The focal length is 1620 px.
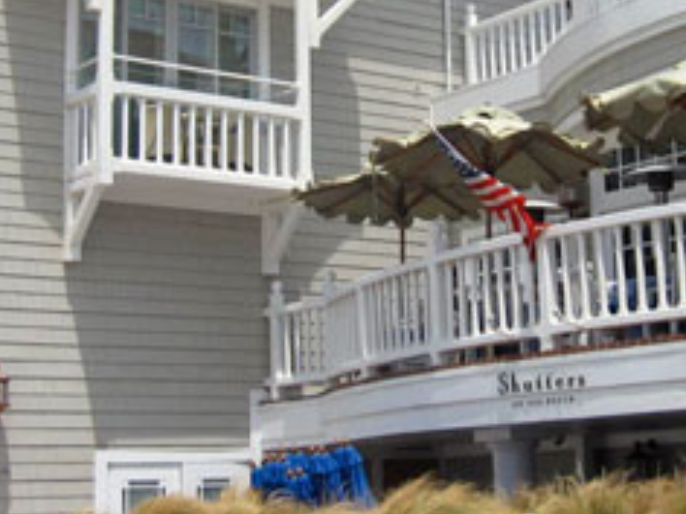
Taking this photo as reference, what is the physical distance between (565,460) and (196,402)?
447 centimetres

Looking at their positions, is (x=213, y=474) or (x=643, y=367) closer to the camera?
(x=643, y=367)

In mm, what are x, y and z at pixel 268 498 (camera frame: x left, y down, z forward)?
(648, 2129, 14406)

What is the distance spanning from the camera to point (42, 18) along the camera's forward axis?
704 inches

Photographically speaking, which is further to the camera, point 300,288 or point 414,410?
point 300,288

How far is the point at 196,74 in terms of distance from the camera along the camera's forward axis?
1865 centimetres

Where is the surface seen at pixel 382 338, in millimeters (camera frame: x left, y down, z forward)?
(-362, 743, 14817)

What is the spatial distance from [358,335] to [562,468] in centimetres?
245

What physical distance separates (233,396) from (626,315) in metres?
7.43

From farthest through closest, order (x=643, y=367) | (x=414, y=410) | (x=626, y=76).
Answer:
(x=626, y=76), (x=414, y=410), (x=643, y=367)

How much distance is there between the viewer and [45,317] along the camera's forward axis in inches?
680

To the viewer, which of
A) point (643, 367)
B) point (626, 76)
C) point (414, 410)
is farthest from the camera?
point (626, 76)

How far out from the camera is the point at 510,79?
61.9ft

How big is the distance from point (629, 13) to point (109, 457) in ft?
23.5

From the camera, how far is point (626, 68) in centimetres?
1641

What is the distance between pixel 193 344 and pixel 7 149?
9.64ft

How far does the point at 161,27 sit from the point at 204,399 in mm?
4251

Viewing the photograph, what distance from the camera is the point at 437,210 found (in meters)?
17.0

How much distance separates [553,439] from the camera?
14512 mm

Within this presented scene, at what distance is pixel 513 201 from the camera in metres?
13.1

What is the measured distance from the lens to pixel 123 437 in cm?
1758

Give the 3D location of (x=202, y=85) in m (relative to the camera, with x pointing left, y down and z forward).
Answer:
(1.61, -1.97, 18.74)

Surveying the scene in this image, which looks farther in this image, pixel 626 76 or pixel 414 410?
pixel 626 76
